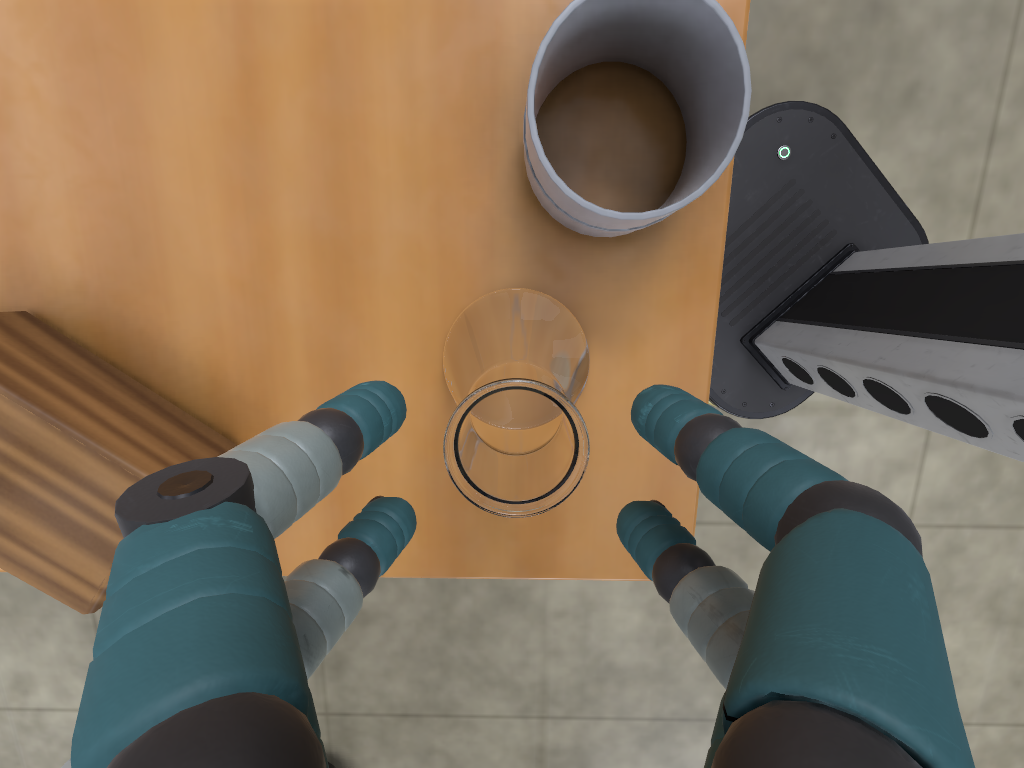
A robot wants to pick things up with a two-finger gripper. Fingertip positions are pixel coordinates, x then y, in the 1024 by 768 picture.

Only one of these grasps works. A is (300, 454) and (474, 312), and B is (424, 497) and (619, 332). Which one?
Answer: B

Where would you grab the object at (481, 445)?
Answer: [[422, 417], [609, 417]]

